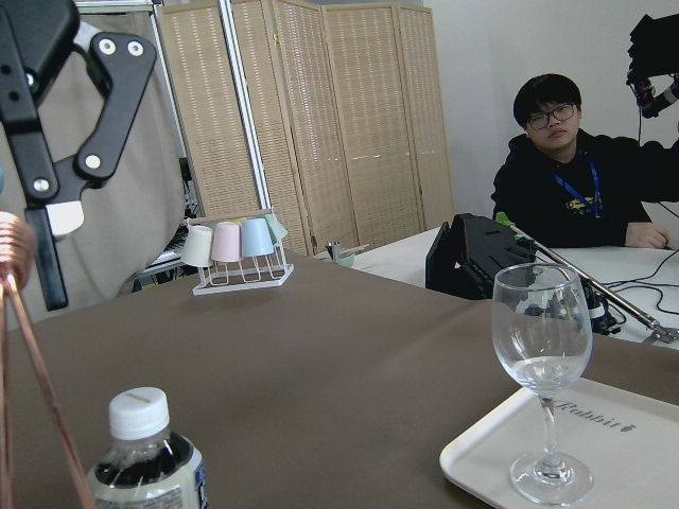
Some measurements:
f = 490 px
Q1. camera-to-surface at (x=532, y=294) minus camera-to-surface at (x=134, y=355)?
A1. -1.7 ft

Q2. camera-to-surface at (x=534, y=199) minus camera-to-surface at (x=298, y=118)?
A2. -1.2 ft

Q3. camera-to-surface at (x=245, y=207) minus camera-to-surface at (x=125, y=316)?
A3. 2.8 ft

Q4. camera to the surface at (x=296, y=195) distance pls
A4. 6.4 ft

